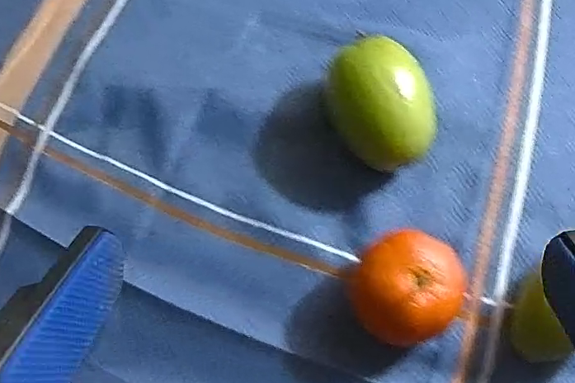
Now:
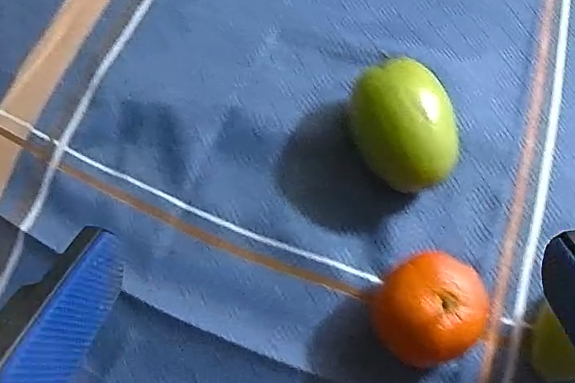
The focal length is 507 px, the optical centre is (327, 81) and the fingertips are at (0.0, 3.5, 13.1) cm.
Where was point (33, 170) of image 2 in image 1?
[19, 155]
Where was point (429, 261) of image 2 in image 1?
[405, 239]
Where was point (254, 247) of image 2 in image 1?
[234, 227]
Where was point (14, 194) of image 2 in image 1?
[1, 179]
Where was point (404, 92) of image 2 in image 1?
[379, 71]
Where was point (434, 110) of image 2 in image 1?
[409, 88]
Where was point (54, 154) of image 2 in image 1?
[39, 139]
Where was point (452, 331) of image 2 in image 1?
[427, 309]
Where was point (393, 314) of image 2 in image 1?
[368, 292]
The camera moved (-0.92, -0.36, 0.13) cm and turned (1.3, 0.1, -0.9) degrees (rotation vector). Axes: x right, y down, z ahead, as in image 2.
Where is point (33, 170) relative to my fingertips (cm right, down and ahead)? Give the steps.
In image 1: (19, 155)
Lens distortion: too large to triangulate
Estimated depth ≈ 18.8 cm
Right of the camera ≈ -12.6 cm
Down from the camera ≈ 3.8 cm
From the fingertips = (right, down, depth) − fingertips = (-12.6, 3.8, 18.8) − (0.0, 3.5, 13.1) = (-12.6, 0.3, 5.7) cm
Between the fingers? no
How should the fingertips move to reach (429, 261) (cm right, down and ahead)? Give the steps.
In image 1: (405, 239)
Lens distortion: too large to triangulate
Estimated depth ≈ 15.6 cm
Right of the camera ≈ 3.3 cm
Down from the camera ≈ 5.9 cm
From the fingertips = (right, down, depth) − fingertips = (3.3, 5.9, 15.6) − (0.0, 3.5, 13.1) = (3.3, 2.4, 2.5) cm
Between the fingers? no
